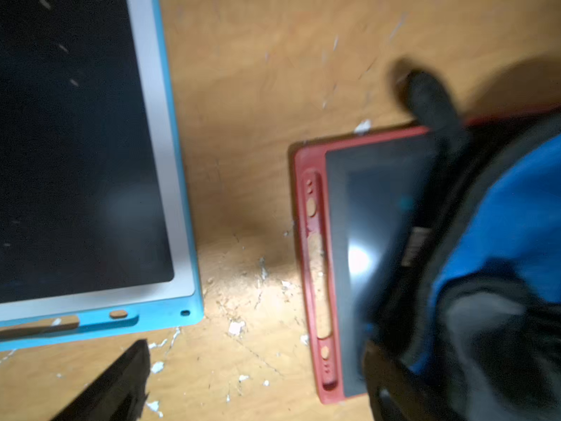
Prompt: How far apart are the jaw tips and the cloth located at x=520, y=220, in inches? A rough figure will do.
Response: 6

